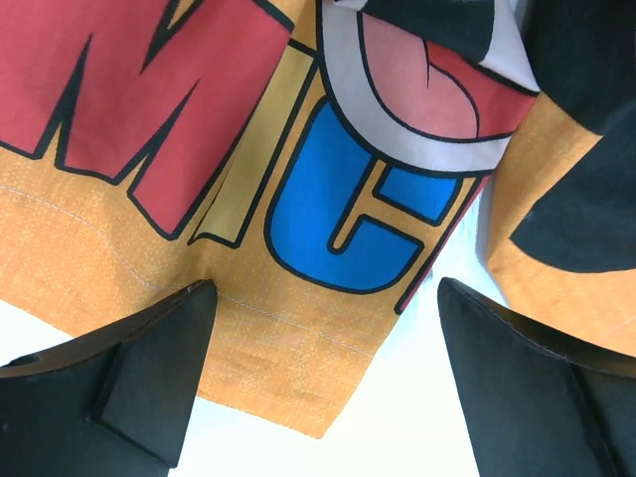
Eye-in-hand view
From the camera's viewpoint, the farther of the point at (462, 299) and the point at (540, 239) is the point at (540, 239).
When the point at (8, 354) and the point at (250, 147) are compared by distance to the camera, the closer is the point at (250, 147).
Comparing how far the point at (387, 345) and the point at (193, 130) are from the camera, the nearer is the point at (193, 130).
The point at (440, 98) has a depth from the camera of 124 millimeters.
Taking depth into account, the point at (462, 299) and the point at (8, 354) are 170 millimeters apart.
